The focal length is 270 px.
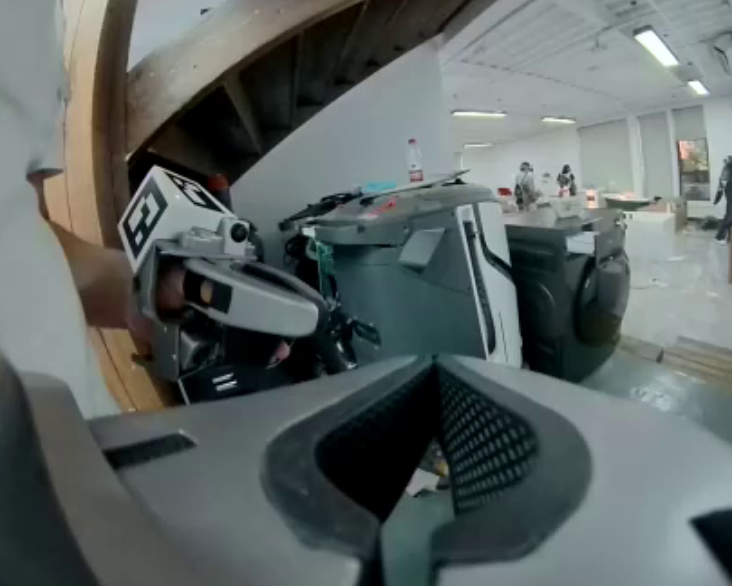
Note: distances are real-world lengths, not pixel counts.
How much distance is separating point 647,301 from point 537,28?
300.3cm

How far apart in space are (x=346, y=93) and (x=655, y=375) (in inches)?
105.60

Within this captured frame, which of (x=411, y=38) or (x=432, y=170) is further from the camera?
(x=432, y=170)

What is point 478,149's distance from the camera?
15.803 ft

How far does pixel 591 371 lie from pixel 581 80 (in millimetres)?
4354

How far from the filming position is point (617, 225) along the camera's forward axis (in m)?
0.94

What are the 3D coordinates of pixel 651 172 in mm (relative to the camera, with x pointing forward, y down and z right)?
(3123, -2112, 5510)

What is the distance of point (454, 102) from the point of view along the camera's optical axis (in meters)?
3.67

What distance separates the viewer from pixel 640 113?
2.77 m

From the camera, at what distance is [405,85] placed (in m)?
1.79

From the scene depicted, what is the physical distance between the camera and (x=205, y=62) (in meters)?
0.52

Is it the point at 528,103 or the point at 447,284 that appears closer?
the point at 447,284

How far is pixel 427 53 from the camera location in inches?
68.32

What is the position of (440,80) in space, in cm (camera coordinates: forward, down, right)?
(186.8, -184.4, 56.5)

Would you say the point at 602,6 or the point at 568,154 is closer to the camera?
the point at 602,6

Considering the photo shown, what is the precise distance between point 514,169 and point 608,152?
7.007 feet

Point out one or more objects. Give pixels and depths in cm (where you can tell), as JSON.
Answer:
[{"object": "big grey floor-cleaning machine", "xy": [407, 261]}, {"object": "dark front-loading washing machine", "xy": [586, 283], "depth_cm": 91.3}]

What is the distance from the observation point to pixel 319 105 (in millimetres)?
1649
